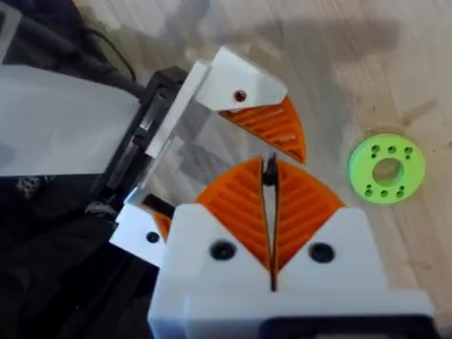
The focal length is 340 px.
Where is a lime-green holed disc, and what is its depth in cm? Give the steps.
Location: (383, 146)
Edge pixels: (349, 169), (425, 169)
Span in pixels = 425 - 349 = 76 px
Actual span ≈ 9.0 cm
Distance from the camera = focal length × actual span / span in pixels = 340 × 9.0 / 76 = 40.3 cm
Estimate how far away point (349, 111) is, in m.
0.41
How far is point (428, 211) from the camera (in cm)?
45.2
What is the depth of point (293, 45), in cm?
38.9
